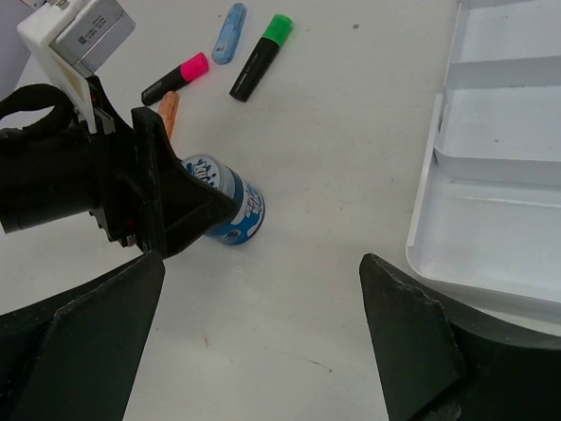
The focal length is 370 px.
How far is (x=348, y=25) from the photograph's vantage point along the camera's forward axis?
38.9 centimetres

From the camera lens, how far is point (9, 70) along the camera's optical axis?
2.480ft

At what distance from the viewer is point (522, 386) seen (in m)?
0.05

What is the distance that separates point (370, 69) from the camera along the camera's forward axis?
357 millimetres

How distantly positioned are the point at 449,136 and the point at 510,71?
59 millimetres

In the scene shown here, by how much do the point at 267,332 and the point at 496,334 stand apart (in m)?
0.26

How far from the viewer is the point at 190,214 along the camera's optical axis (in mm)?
267

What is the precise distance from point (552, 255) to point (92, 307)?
0.879ft

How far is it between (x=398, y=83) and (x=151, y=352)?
1.142ft

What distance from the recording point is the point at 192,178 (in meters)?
0.25

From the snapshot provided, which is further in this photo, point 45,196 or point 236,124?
point 236,124

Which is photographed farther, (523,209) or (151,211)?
(523,209)

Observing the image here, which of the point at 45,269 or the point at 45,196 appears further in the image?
the point at 45,269

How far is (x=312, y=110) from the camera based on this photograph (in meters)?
0.37

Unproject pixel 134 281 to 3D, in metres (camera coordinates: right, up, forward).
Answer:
(-0.048, -0.023, 0.120)

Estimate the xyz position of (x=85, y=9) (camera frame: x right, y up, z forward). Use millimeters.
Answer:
(-98, 101, 186)

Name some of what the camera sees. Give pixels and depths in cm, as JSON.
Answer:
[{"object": "white tray", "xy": [504, 176], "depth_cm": 25.9}, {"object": "jar", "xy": [249, 212], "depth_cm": 33.6}]

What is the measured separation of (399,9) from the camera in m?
0.37
